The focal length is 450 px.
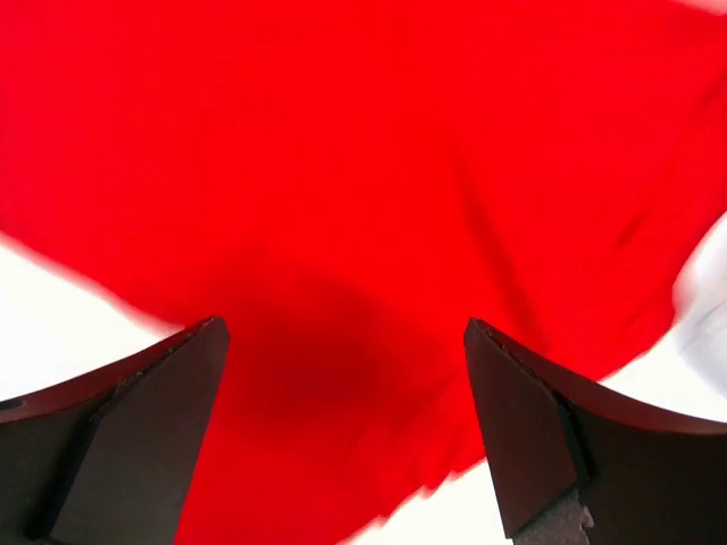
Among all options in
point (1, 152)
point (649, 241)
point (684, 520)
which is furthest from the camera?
point (649, 241)

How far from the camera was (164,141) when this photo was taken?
248 mm

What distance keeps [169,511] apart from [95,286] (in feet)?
0.65

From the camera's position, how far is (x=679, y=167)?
27.7 cm

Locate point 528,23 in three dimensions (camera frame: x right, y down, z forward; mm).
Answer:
(95, -147, 253)

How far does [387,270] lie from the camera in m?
0.27

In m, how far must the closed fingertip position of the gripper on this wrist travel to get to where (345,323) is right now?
0.13

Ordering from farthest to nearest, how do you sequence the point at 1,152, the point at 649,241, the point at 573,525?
the point at 649,241, the point at 1,152, the point at 573,525

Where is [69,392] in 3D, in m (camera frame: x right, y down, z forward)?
(-0.055, 0.021, 0.082)

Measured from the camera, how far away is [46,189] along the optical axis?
24.8 cm

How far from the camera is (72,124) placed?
0.798 feet

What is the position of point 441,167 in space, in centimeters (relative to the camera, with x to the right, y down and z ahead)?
(4.6, -6.7, 26.4)

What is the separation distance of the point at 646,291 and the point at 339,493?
0.25m

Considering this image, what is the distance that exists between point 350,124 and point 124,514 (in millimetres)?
220

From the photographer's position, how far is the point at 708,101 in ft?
0.88

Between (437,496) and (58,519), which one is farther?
(437,496)

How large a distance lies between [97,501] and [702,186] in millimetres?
346

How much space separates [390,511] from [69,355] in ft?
0.76

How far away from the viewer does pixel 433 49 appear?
0.822 ft

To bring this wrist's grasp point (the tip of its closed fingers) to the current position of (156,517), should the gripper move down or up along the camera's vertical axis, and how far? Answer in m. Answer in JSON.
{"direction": "down", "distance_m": 0.038}

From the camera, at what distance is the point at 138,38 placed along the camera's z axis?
23.8 centimetres

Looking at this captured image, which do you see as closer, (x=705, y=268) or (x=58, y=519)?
(x=58, y=519)

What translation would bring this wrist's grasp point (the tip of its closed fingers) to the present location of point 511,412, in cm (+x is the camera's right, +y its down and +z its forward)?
(4.1, 1.5, -4.5)

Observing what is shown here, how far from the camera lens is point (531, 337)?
0.952 feet

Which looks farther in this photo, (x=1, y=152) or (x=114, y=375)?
(x=1, y=152)

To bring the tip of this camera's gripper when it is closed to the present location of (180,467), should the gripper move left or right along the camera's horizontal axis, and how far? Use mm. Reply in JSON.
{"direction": "left", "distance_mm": 41}

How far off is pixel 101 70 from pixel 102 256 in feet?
0.34
